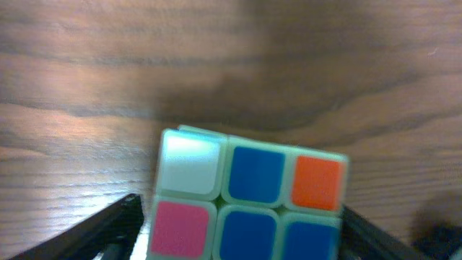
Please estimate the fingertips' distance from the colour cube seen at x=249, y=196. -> Approximately 34 mm.
